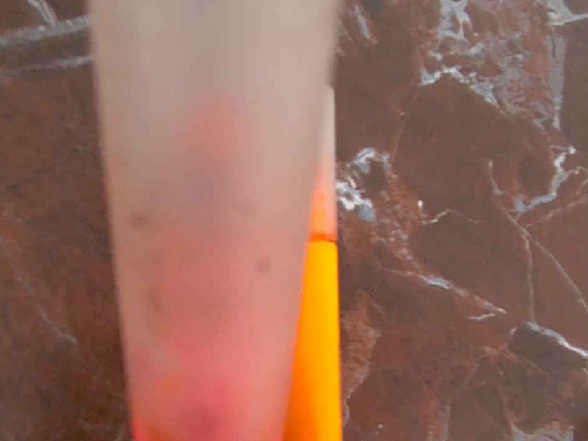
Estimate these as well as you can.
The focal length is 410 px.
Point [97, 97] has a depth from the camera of 96 millimeters.
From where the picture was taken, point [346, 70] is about 129 millimeters away.
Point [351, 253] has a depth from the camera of 122 millimeters.
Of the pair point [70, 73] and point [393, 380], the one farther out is point [393, 380].
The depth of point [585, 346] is 154 millimeters.
